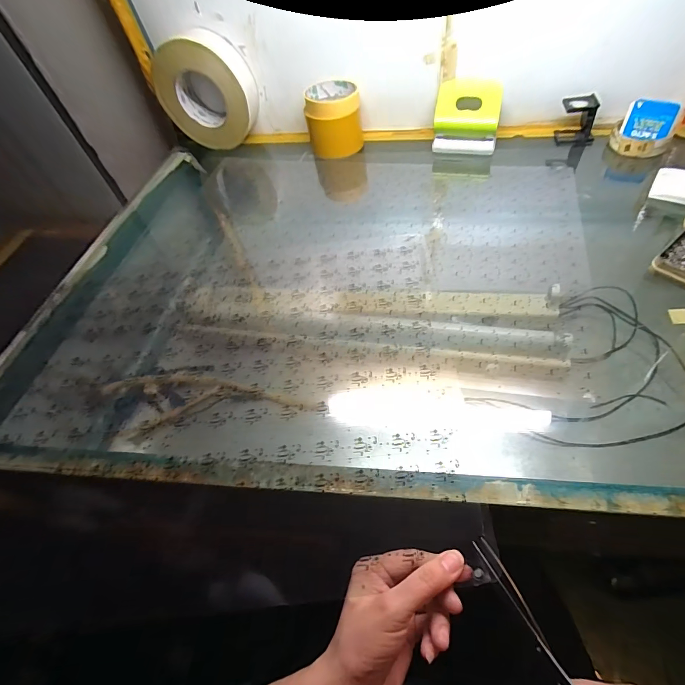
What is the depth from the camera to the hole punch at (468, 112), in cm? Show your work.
Edges: (468, 78), (468, 155)
Actual size parallel to the image plane: about 12.0 cm
Size in pixels = 155 - 78 = 77 px
Focal length: about 360 px
Depth = focal length * actual size / size in pixels = 360 * 12.0 / 77 = 56.1 cm
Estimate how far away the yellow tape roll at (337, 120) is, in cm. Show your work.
Edges: (335, 79), (335, 159)
Actual size parallel to the image plane: about 12.9 cm
Size in pixels = 159 - 79 = 80 px
Depth = focal length * actual size / size in pixels = 360 * 12.9 / 80 = 58.0 cm
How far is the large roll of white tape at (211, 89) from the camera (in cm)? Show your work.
Edges: (206, 29), (206, 148)
Actual size parallel to the image plane: about 18.9 cm
Size in pixels = 148 - 29 = 119 px
Depth = focal length * actual size / size in pixels = 360 * 18.9 / 119 = 57.2 cm
